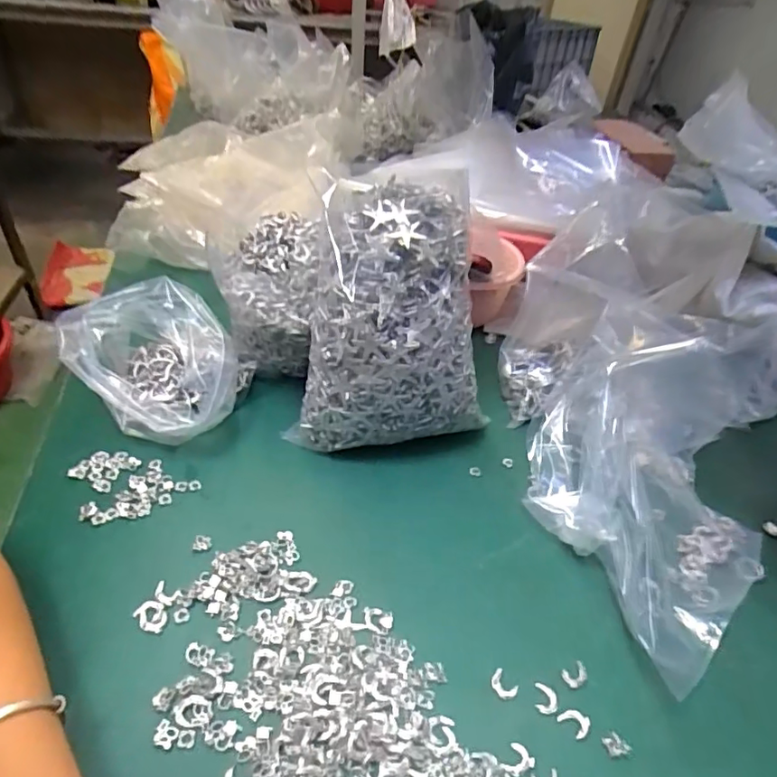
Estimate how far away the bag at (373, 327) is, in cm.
49.4
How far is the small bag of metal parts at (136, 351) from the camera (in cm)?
51.4
